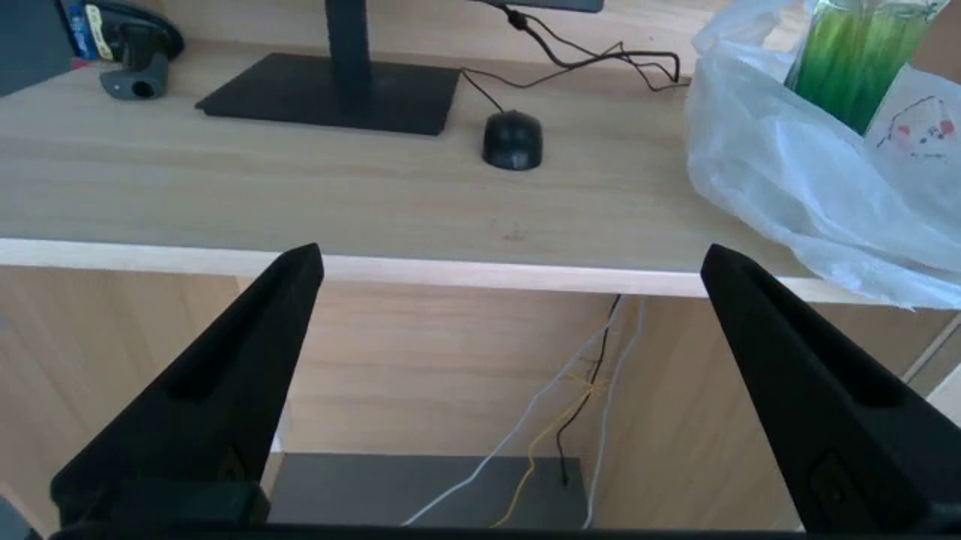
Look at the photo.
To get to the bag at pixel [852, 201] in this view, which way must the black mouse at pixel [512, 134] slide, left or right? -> right
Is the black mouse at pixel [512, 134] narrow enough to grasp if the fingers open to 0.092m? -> yes
